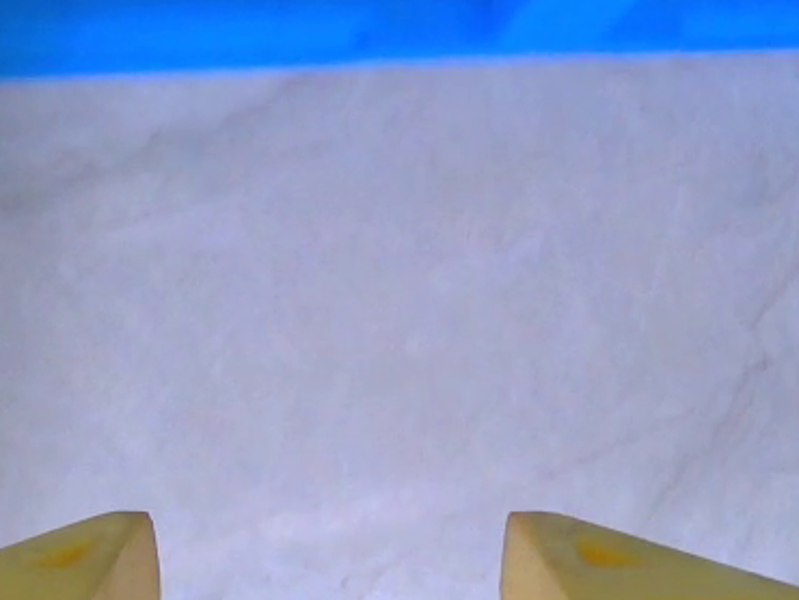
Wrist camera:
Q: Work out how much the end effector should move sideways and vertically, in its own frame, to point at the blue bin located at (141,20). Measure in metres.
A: Left 0.032 metres; up 0.042 metres
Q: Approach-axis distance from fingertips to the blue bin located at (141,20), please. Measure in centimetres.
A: 8.1 centimetres
